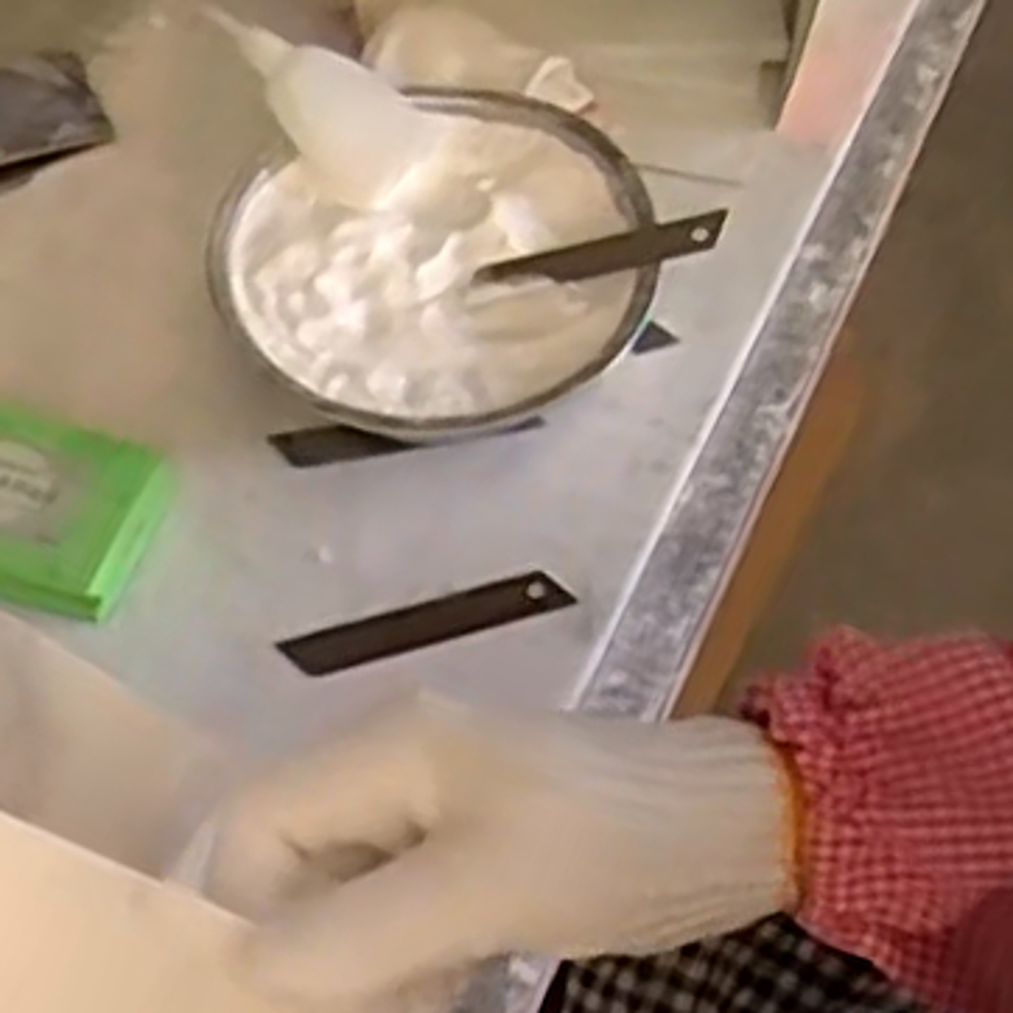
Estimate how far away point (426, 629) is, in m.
0.574
